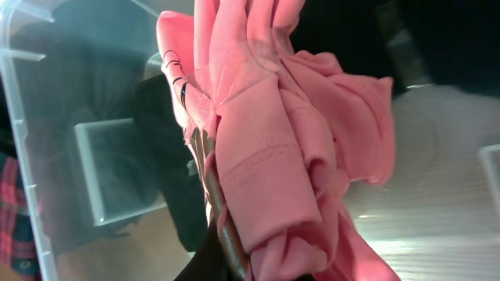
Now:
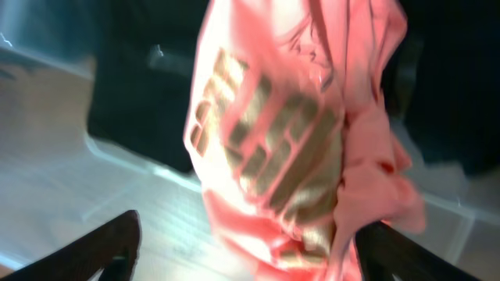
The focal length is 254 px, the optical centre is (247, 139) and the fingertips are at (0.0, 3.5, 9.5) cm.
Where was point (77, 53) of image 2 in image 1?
[149, 195]
